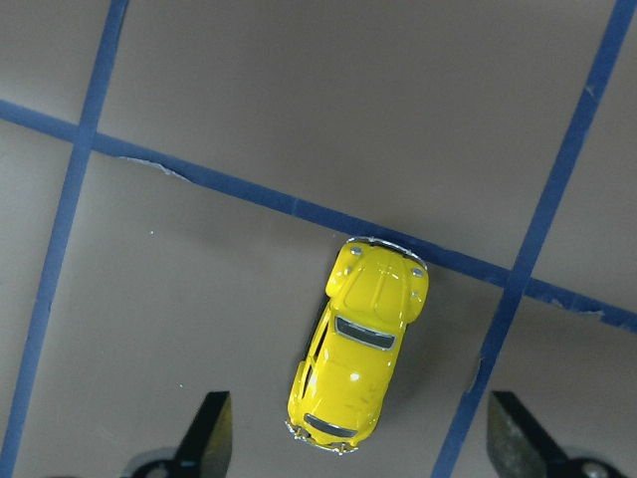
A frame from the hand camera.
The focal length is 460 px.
[INFO] estimated depth of the point at (276, 298): 24.8 centimetres.
[INFO] d(the point at (615, 415), the point at (306, 414)): 16.4 centimetres.
[INFO] range the point at (265, 53) to the point at (276, 298): 12.6 centimetres.
[INFO] depth at the point at (306, 414): 22.0 centimetres.
[INFO] the point at (181, 165) depth from viewpoint: 24.2 centimetres.
[INFO] the point at (113, 59) camera depth: 23.8 centimetres.
